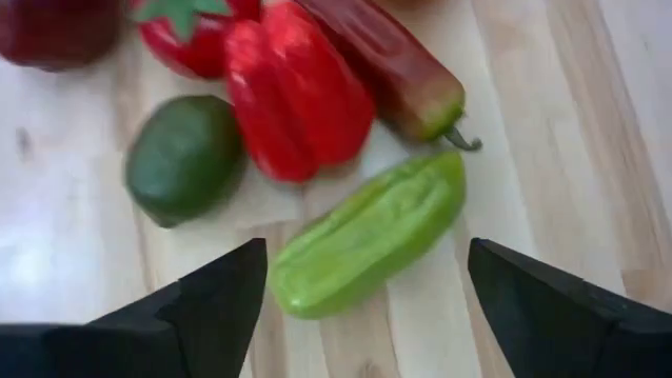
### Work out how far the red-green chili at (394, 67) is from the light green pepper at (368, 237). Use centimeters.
8.9 cm

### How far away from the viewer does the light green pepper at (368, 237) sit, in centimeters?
Estimated at 16.0 cm.

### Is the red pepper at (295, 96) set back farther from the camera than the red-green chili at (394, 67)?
no

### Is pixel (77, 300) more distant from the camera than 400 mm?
no

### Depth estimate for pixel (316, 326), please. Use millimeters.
That's 199 mm.

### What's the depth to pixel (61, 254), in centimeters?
Roughly 21.4 cm from the viewpoint.

